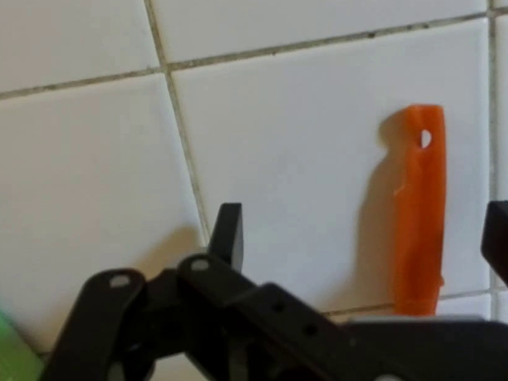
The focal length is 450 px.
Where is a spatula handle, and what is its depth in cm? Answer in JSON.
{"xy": [420, 215], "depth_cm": 16.2}
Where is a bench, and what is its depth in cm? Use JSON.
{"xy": [284, 141], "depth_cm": 16.4}
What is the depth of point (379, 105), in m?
0.159
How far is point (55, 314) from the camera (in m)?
0.189
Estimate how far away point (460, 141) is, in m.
0.164
